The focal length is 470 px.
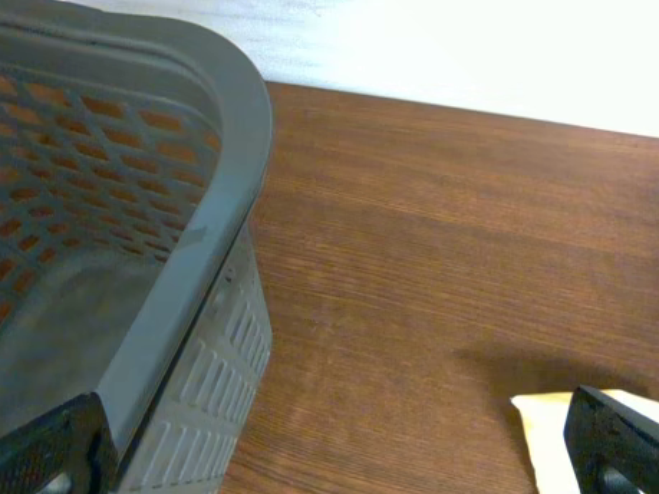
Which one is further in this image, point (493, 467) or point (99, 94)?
point (493, 467)

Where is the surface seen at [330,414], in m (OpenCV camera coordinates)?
(0.001, 0.143, 0.396)

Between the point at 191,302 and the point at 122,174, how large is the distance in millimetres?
206

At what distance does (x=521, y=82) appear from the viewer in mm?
483

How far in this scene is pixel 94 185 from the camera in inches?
13.76

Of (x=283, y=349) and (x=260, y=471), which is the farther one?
(x=283, y=349)

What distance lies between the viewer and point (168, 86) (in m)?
0.22

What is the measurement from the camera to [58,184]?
36.9cm

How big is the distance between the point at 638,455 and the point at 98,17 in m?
0.25

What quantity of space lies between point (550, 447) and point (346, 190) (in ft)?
0.99

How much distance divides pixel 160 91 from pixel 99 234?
0.26 metres

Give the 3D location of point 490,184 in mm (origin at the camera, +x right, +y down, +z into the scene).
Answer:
(168, -65, 485)

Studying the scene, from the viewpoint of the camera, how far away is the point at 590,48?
0.43m

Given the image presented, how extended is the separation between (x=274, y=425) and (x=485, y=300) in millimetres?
219

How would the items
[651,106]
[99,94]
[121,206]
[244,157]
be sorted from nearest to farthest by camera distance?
1. [244,157]
2. [99,94]
3. [121,206]
4. [651,106]

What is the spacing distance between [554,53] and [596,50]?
3.6 centimetres

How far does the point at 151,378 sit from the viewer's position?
0.13 meters

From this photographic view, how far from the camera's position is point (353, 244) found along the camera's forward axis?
1.536 ft

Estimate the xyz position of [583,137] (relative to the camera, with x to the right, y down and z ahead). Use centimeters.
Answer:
(27.7, -11.9, 50.0)

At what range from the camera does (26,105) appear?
0.922 feet

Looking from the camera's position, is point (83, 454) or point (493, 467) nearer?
point (83, 454)

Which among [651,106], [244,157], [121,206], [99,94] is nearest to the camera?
[244,157]

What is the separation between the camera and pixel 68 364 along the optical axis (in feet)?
1.36
